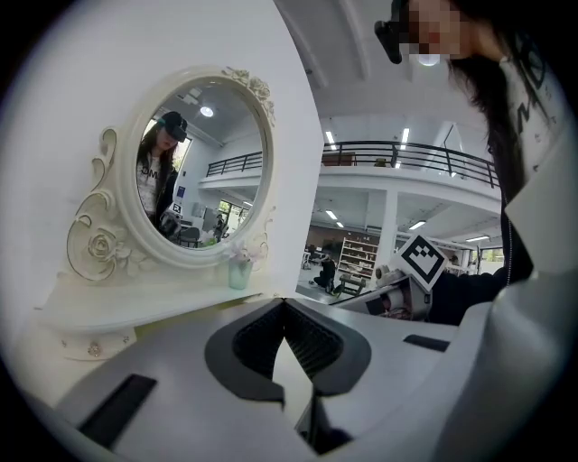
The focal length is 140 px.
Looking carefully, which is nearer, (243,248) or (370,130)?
(243,248)

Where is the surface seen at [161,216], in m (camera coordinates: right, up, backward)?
(-0.310, 0.037, -0.266)

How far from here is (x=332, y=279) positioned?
3.67 meters

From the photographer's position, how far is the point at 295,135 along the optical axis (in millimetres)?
667

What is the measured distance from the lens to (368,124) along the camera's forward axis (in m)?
3.29

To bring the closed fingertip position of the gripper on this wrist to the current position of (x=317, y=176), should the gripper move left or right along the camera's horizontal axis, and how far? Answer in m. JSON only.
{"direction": "right", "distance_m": 0.268}

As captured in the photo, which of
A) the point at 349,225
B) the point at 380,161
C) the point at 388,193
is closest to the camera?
the point at 388,193

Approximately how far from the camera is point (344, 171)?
2.60 meters

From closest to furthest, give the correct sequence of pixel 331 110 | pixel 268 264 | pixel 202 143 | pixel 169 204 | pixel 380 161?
1. pixel 169 204
2. pixel 202 143
3. pixel 268 264
4. pixel 380 161
5. pixel 331 110

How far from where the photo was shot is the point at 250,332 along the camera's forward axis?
6.9cm

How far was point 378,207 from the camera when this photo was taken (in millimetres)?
3139

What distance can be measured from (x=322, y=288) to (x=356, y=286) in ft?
3.30

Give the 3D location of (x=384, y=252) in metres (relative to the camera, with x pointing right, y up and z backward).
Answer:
(1.787, -0.387, -2.172)

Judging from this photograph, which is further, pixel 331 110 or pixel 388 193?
pixel 331 110

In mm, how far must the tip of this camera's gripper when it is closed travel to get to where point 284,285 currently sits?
843

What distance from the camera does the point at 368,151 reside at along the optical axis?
2.74 m

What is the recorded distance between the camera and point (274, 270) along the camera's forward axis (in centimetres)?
71.7

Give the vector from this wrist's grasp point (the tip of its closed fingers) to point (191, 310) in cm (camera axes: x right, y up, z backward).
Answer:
(-23.1, -13.5, -14.6)

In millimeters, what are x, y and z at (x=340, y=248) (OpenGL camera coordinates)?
(2162, -699, -5189)

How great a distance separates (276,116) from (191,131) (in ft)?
1.21

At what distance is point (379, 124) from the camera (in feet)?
10.16

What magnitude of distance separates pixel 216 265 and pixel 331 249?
212.85 inches

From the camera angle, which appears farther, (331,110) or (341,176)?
(331,110)

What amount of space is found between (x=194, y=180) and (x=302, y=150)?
2.221ft

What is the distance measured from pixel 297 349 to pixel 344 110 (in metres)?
5.07

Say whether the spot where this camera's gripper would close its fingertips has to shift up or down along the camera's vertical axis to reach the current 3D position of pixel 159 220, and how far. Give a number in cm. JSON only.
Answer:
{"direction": "up", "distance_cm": 7.9}

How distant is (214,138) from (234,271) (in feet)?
1.37
